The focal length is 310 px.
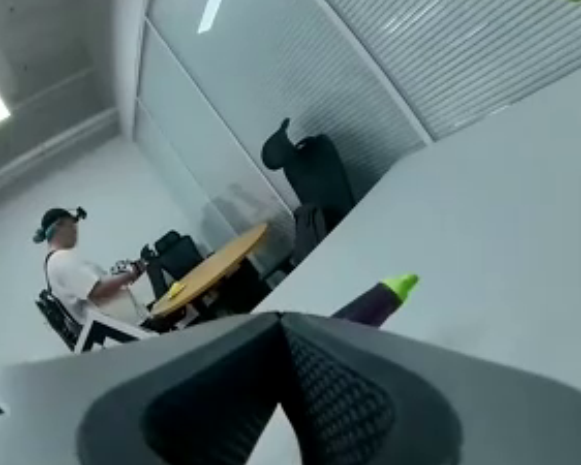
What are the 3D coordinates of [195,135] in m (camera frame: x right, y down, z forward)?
(-0.780, -0.771, 2.385)

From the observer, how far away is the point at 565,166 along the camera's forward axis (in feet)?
1.250

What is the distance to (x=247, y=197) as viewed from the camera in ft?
7.897

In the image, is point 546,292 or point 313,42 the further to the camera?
point 313,42

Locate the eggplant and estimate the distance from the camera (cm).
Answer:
(377, 302), 28.6 cm

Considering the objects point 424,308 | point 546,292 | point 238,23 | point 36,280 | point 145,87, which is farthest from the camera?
point 36,280

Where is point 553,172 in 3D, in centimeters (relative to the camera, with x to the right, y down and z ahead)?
(41.0, -7.5, 39.8)

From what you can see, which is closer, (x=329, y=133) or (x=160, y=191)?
(x=329, y=133)

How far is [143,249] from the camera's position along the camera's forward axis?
11.774 feet

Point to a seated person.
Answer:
[75, 263]

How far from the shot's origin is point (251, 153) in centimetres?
196.9

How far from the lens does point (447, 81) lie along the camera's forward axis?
0.846 metres

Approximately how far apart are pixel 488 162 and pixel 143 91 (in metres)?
2.958

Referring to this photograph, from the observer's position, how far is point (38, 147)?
2.979 m

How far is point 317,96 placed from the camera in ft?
4.169

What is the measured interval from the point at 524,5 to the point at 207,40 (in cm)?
155.4

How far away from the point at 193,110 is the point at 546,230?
228.1 centimetres

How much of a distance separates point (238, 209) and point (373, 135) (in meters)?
1.697

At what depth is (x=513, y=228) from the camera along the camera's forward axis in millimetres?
390
